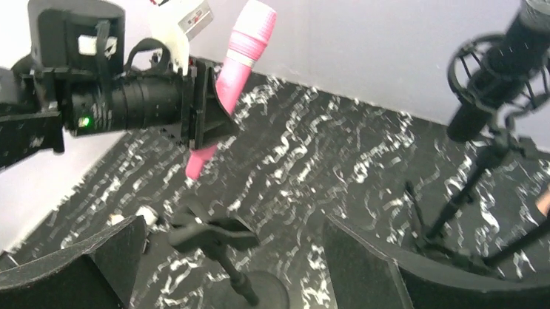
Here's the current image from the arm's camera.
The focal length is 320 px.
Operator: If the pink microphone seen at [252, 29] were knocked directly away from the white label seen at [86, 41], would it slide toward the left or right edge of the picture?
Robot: right
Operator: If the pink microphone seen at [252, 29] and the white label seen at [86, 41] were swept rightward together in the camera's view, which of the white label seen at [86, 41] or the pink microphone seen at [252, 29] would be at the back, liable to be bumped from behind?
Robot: the white label
